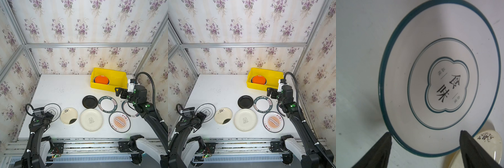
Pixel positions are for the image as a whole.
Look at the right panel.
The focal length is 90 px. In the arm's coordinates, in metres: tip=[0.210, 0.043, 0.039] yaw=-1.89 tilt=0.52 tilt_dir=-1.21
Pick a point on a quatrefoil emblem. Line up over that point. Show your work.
Quatrefoil emblem: pixel (439, 73)
Spot straight below the gripper: (416, 121)
Offset right in the picture ~ 0.033 m
Offset up in the picture ~ 0.058 m
Picture right, in the arm's axes = (cos(yaw), sin(yaw)) = (cos(-1.89), sin(-1.89)) = (-0.314, -0.949)
Picture up, in the arm's axes = (-sin(yaw), cos(yaw)) = (0.949, -0.314)
Move = offset right * picture right + offset up * picture up = 0.033 * (-0.314, -0.949) + 0.058 * (0.949, -0.314) = (0.045, -0.050) m
Target = tip + move = (0.210, 0.043) + (0.045, -0.050) = (0.255, -0.007) m
Length of the move = sqrt(0.045**2 + (-0.050)**2) = 0.067 m
Lined up before moving (within 0.02 m)? 0.067 >= 0.02, so no
